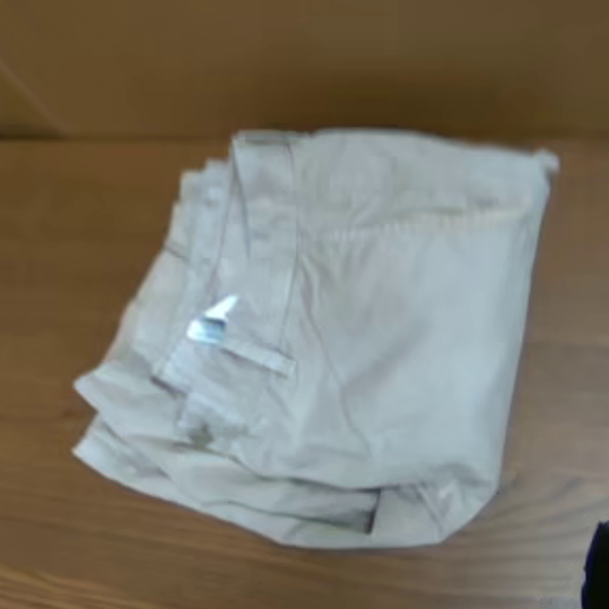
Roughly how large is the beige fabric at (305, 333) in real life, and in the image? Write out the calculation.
Physical span ≈ 27.7 cm
Opposite edges: (268, 535), (342, 132)
Apparent span = √((342 − 268)² + (535 − 132)²) = 410 px
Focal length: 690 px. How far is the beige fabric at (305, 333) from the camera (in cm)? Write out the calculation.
Distance from the camera = focal length × physical span / apparent span = 690 × 27.7 / 410 = 46.6 cm
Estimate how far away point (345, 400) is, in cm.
43.5
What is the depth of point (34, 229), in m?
0.625
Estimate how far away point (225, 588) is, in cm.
45.8
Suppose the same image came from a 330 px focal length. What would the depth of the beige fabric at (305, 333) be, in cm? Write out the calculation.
Distance from the camera = focal length × physical span / apparent span = 330 × 27.7 / 410 = 22.3 cm
